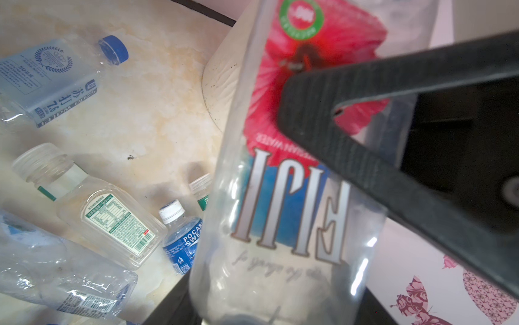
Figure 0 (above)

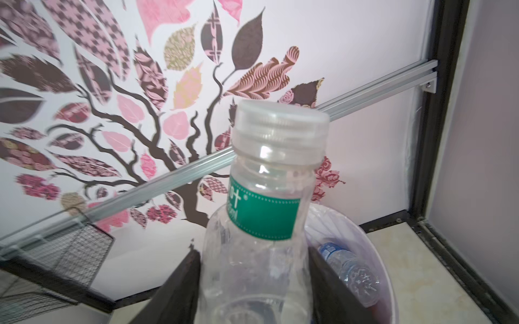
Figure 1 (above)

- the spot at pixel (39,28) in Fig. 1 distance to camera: 0.286 m
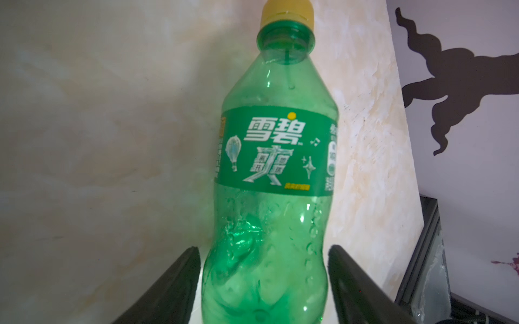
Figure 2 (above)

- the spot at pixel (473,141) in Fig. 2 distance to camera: 0.300 m
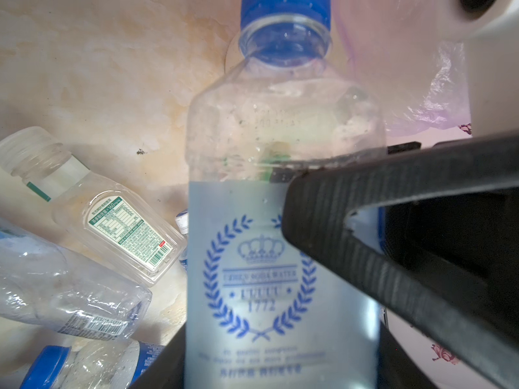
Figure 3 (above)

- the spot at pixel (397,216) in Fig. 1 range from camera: 0.584 m
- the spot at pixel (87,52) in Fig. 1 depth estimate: 0.309 m
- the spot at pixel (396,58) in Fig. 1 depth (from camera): 0.356 m
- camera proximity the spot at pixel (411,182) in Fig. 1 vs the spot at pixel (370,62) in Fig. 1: the spot at pixel (370,62) in Fig. 1
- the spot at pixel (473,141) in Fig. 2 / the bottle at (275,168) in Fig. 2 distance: 0.417 m
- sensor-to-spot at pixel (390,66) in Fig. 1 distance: 0.363 m
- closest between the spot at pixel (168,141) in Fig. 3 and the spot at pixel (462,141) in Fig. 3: the spot at pixel (462,141) in Fig. 3
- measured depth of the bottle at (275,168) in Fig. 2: 0.068 m
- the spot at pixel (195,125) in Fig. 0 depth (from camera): 0.391 m
